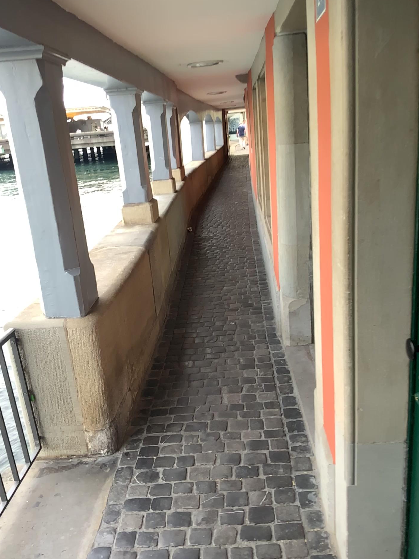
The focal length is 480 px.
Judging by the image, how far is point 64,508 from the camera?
210 centimetres

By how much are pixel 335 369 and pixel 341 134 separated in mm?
813

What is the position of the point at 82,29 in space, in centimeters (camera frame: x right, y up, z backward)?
(-62, 122, -232)

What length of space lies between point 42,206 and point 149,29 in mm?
1378

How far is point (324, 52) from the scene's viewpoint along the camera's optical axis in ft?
4.29

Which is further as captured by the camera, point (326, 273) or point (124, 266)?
point (124, 266)

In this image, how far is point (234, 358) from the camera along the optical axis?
3.26 m

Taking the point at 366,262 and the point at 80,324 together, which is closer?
the point at 366,262

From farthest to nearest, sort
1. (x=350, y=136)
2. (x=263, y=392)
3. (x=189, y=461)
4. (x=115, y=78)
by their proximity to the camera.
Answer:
(x=115, y=78) → (x=263, y=392) → (x=189, y=461) → (x=350, y=136)

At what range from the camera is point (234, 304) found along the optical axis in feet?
13.7

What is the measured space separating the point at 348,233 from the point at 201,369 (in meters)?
2.06

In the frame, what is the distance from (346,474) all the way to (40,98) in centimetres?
182

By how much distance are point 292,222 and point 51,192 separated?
1549 mm

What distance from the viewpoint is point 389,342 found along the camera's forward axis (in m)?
1.38

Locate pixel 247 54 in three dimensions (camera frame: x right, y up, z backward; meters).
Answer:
(0.34, 2.01, -4.23)

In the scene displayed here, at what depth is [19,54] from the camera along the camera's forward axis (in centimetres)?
183

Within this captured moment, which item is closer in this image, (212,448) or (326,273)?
(326,273)

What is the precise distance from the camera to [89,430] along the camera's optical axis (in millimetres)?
2410

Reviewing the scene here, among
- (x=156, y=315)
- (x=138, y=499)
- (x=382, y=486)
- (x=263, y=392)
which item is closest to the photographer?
(x=382, y=486)

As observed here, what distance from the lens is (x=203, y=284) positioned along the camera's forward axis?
15.6ft

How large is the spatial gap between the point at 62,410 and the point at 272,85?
7.25 ft

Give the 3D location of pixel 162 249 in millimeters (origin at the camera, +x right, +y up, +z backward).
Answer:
(-412, 270, -4203)

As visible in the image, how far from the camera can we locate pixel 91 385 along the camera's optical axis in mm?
2338
